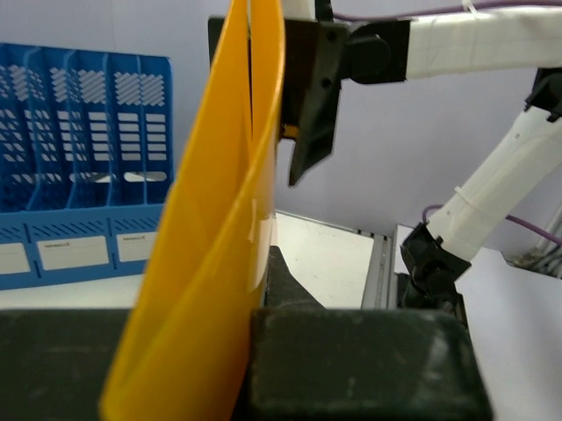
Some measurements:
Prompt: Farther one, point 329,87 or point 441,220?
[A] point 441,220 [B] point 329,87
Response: A

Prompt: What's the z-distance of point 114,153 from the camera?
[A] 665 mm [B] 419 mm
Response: A

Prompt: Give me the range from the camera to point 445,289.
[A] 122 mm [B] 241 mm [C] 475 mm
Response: C

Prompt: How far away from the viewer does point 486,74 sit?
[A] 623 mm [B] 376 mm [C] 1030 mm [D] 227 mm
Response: A

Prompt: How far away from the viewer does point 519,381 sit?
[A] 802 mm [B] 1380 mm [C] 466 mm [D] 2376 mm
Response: C

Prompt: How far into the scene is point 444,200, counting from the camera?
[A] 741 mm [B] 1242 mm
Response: A

